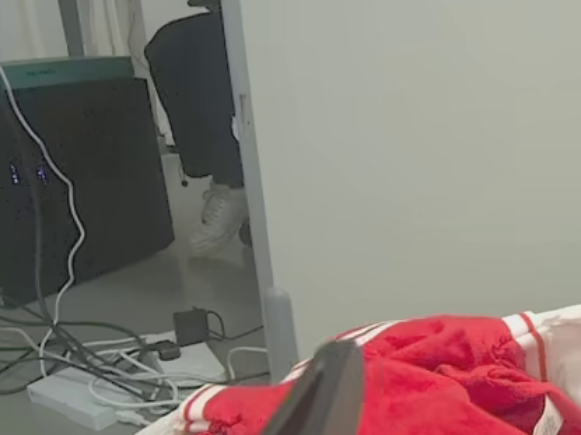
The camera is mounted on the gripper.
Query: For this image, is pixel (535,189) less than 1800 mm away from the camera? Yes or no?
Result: Yes
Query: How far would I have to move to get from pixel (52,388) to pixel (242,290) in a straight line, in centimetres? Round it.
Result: ~53 cm
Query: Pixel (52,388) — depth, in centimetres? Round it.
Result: ~136 cm
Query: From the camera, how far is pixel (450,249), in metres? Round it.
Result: ~0.87 m
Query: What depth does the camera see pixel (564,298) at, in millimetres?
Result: ~797 mm
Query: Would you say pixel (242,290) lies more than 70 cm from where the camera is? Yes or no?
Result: Yes
